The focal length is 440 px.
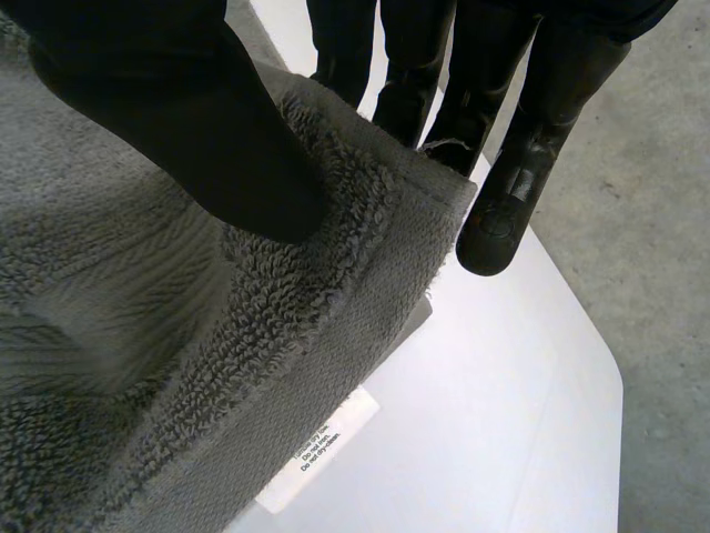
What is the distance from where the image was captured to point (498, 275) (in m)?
0.445

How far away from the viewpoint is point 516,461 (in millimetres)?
316

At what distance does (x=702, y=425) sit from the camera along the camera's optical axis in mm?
577

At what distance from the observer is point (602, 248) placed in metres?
0.574

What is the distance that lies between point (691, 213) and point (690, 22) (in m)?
0.208

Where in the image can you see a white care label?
(324,448)

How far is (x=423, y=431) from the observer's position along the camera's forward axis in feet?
0.855

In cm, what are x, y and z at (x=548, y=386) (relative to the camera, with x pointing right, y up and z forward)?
(18.6, -11.7, 41.0)

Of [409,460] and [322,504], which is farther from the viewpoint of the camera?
[409,460]

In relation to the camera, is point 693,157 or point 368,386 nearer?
point 368,386

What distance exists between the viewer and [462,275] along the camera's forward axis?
0.385m

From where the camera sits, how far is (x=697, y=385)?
56.6 centimetres

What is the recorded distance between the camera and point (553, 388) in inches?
16.39

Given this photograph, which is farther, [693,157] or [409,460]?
[693,157]

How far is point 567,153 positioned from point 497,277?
9.24 inches

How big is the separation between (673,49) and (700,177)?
145 millimetres

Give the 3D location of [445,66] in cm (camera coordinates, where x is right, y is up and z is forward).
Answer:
(13.0, 27.2, 60.2)

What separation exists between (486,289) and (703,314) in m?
0.339
